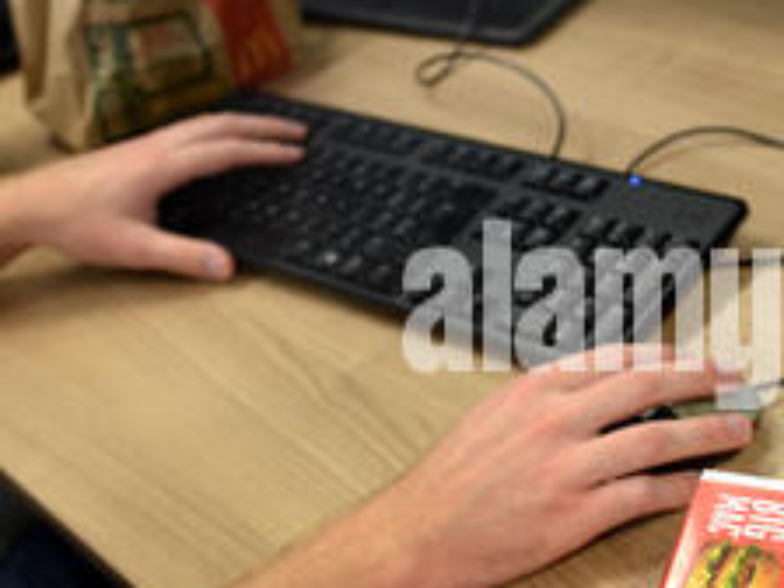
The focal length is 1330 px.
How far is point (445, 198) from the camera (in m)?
0.874
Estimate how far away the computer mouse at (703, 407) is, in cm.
72.9
